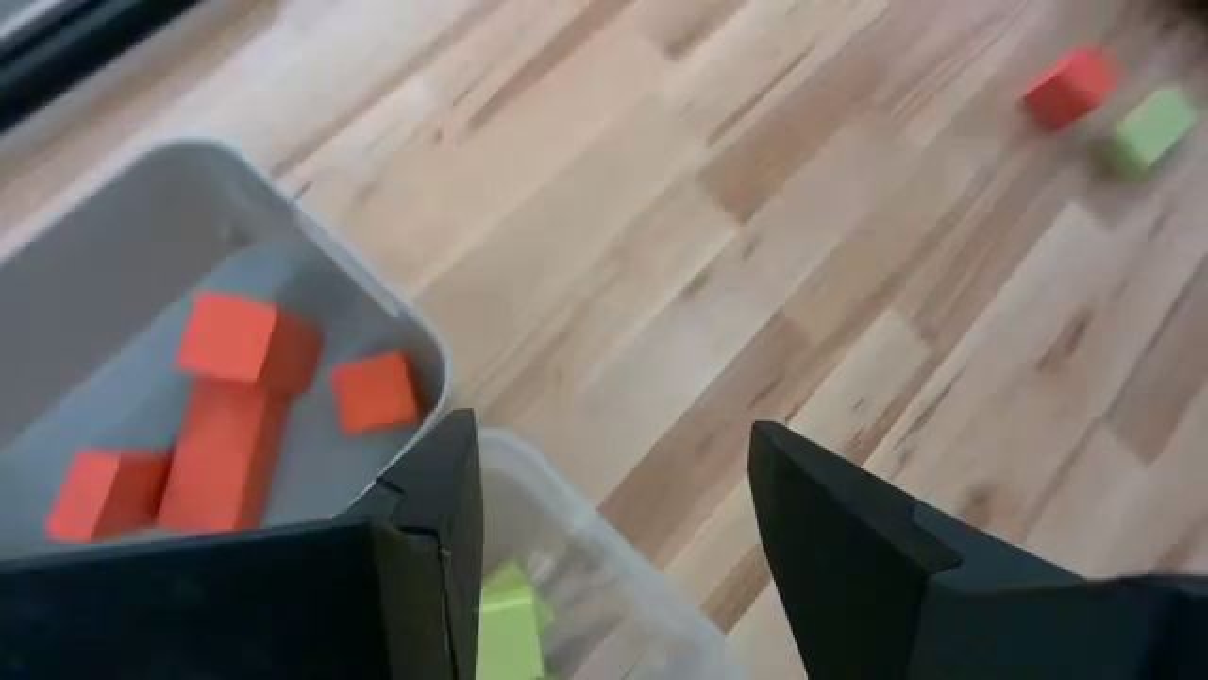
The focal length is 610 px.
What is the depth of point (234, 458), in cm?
24.9
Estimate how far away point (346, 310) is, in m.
0.289
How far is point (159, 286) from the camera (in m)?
0.265
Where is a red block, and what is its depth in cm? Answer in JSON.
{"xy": [106, 507], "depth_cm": 21.4}
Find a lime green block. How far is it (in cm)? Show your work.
Position in the image: (1159, 121)
Endpoints: (1132, 112), (1169, 151)
Span in pixels = √((1169 − 1132)² + (151 − 112)²) = 54 px
True span ≈ 3.2 cm
Distance = focal length × true span ÷ span in pixels = 610 × 3.2 ÷ 54 = 36.1 cm
